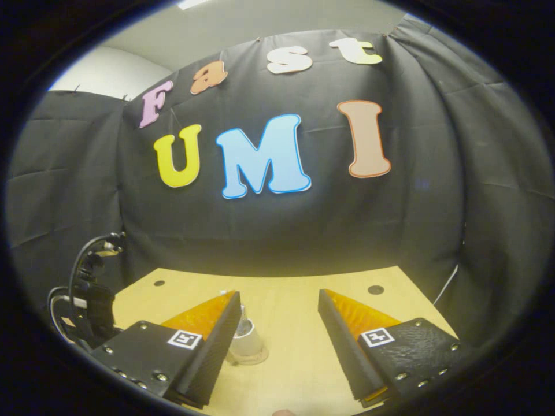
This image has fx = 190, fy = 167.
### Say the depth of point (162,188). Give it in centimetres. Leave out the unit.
80.2

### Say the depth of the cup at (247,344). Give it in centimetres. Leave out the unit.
25.4

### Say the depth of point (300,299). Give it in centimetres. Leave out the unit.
47.5

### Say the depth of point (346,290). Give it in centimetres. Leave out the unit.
48.3

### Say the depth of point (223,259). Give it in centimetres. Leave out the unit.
78.0

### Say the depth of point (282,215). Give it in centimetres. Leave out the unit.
66.8

